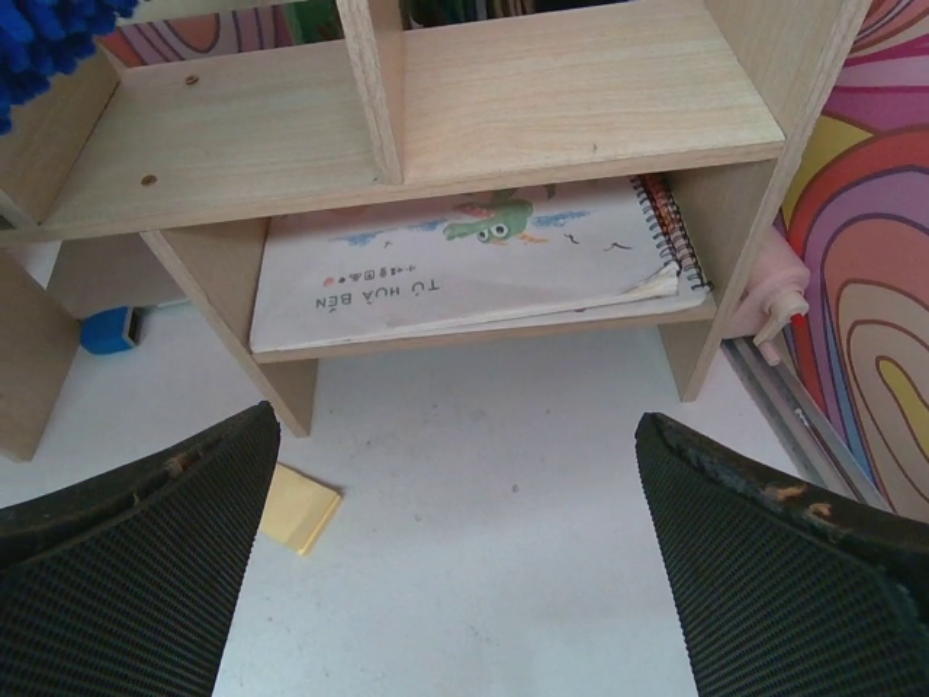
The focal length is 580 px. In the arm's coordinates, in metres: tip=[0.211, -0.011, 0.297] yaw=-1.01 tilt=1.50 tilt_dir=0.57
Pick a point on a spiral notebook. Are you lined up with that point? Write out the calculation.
Spiral notebook: pixel (582, 250)
Spot straight below the gripper: (505, 631)
Error right in the image ~ 0.065 m
Error up in the image ~ 0.208 m
Image right, in the arm's axes = (cos(yaw), sin(yaw)) = (cos(-1.01), sin(-1.01)) = (0.532, -0.847)
Image up, in the arm's axes = (-sin(yaw), cos(yaw)) = (0.847, 0.532)
Move = error right * image right + error up * image up = 0.065 * (0.532, -0.847) + 0.208 * (0.847, 0.532) = (0.211, 0.056) m
New position = tip + move = (0.211, -0.011) + (0.211, 0.056) = (0.422, 0.045) m
Length of the move = sqrt(0.211**2 + 0.056**2) = 0.218 m
Lined up (within 0.02 m)? 0.218 >= 0.02, so no
